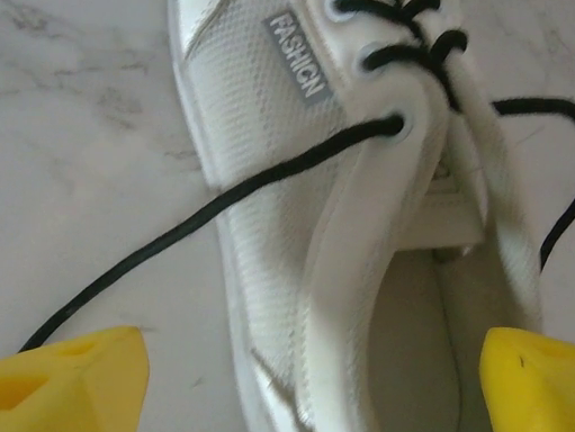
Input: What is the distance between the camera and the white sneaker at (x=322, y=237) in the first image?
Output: 3.9 inches
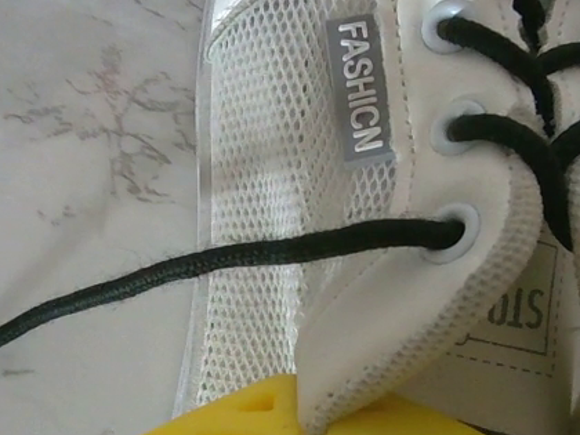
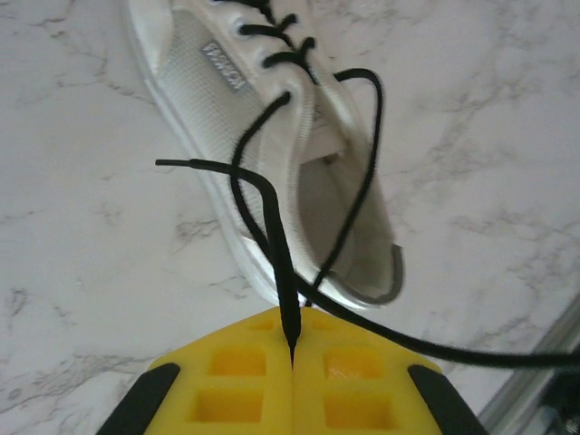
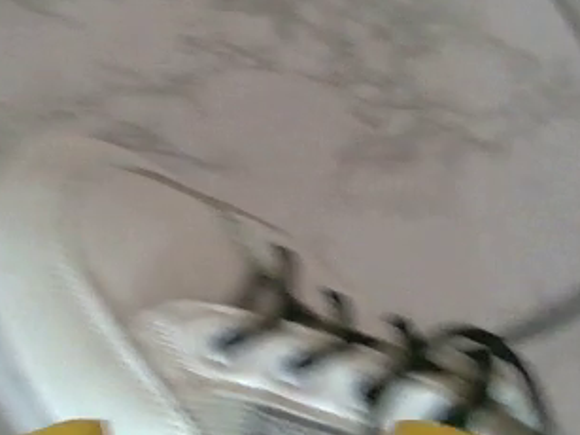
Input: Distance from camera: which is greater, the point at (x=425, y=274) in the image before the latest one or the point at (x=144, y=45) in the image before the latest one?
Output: the point at (x=425, y=274) in the image before the latest one
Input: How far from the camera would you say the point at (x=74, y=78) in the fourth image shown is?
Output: 10.7 inches
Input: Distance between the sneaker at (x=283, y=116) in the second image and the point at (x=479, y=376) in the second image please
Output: 2.7 inches
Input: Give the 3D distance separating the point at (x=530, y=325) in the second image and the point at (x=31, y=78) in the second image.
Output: 4.7 inches
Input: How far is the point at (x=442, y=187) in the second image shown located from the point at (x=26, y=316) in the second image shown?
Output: 4.0 inches
